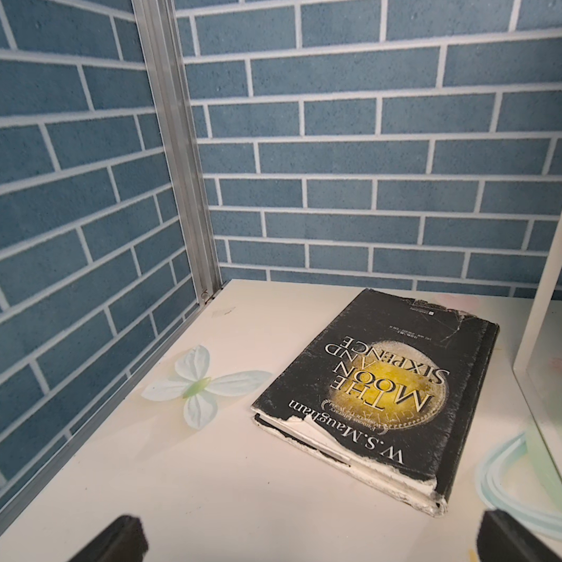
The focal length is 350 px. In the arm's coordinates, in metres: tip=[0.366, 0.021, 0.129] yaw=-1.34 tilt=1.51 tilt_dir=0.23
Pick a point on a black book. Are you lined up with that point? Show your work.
Black book: pixel (370, 401)
Going straight down, the gripper lands: below the picture
Error right in the picture ~ 0.045 m
Error up in the picture ~ 0.155 m
Picture right, in the arm's axes = (cos(yaw), sin(yaw)) = (cos(-1.34), sin(-1.34)) = (0.229, -0.973)
Picture up, in the arm's axes = (-sin(yaw), cos(yaw)) = (0.973, 0.229)
Move = error right * picture right + error up * picture up = 0.045 * (0.229, -0.973) + 0.155 * (0.973, 0.229) = (0.161, -0.008) m
Target = tip + move = (0.366, 0.021) + (0.161, -0.008) = (0.527, 0.013) m
Length of the move = sqrt(0.161**2 + (-0.008)**2) = 0.161 m
Lined up (within 0.02 m)? 0.161 >= 0.02, so no
